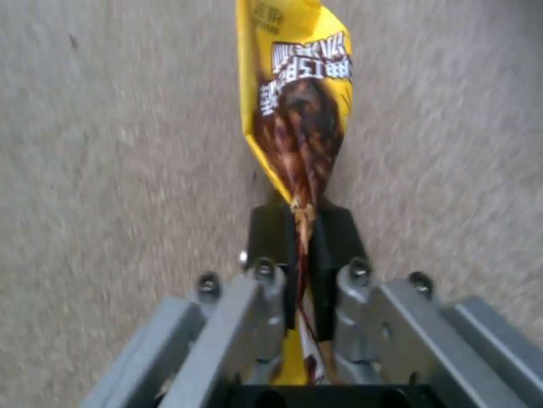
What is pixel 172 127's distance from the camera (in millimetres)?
172

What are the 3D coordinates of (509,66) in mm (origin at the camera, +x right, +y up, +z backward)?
(157, 67, -181)

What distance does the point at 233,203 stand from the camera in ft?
0.52

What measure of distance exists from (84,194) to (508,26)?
0.29 meters

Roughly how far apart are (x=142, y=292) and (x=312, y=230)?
0.09m

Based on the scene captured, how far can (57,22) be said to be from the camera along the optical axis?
0.659 feet

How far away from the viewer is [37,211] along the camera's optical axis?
0.16 metres

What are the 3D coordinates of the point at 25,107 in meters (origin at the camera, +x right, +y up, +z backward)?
(-0.162, 0.046, -0.179)

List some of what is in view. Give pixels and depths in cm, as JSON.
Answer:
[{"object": "yellow wrapper", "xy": [297, 107], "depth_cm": 12.9}]

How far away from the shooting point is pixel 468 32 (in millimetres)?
190

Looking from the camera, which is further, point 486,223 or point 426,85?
point 426,85

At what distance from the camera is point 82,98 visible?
0.18m

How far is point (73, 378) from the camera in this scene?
0.13m

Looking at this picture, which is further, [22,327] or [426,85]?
[426,85]

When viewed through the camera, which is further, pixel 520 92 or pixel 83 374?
pixel 520 92

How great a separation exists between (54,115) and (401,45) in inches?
9.17

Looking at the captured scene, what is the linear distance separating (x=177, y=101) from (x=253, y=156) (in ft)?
0.19

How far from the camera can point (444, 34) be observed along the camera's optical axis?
19.0 cm
